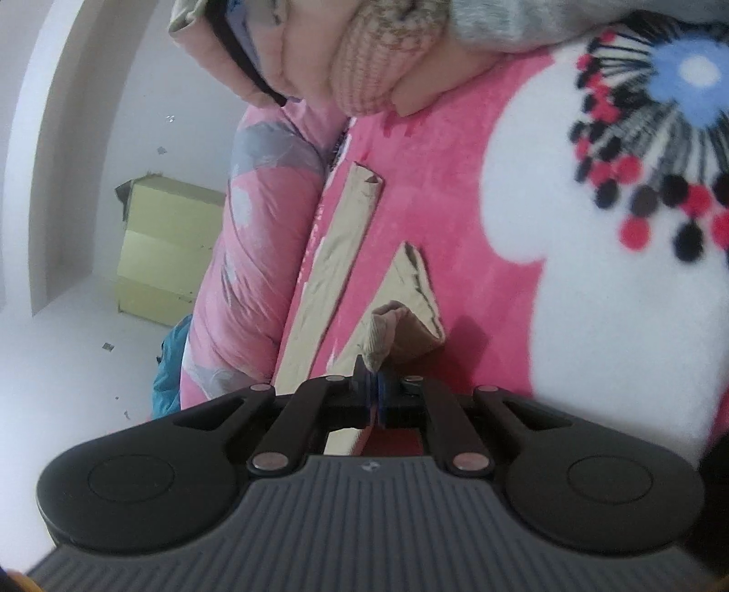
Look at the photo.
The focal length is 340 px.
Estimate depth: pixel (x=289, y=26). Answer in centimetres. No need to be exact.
18
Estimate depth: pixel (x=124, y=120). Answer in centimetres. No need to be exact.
202
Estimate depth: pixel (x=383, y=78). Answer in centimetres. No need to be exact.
24
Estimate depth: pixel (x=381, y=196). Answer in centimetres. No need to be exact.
35
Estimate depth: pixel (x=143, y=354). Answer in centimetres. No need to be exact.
199
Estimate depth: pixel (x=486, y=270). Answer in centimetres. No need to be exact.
14
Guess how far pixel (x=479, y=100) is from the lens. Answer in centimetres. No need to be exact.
18
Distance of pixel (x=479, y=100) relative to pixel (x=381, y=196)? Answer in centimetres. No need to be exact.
18
